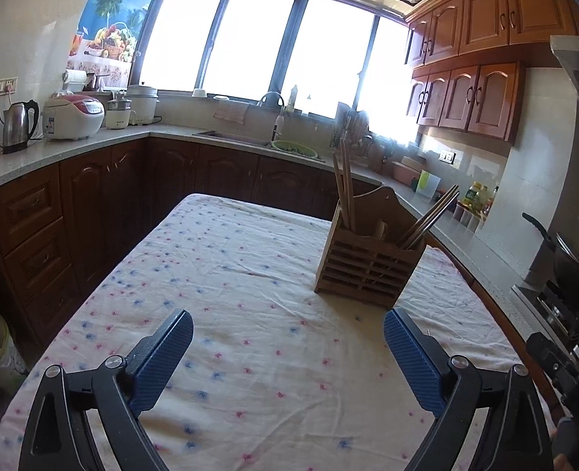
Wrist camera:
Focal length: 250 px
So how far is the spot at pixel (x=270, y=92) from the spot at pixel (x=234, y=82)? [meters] 0.41 m
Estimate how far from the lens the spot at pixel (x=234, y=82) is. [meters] 1.76 m
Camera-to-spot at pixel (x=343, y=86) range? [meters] 1.77 m
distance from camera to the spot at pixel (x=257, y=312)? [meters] 0.32 m
